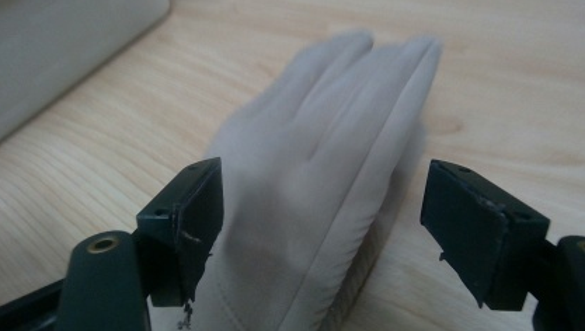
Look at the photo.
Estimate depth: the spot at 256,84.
I'd say 209 mm.
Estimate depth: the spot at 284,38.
I'd say 235 mm.
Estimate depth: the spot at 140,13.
I'd say 267 mm.
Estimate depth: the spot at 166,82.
I'd say 231 mm.
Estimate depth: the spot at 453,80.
I'd say 178 mm.
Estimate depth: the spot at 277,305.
I'd say 102 mm.
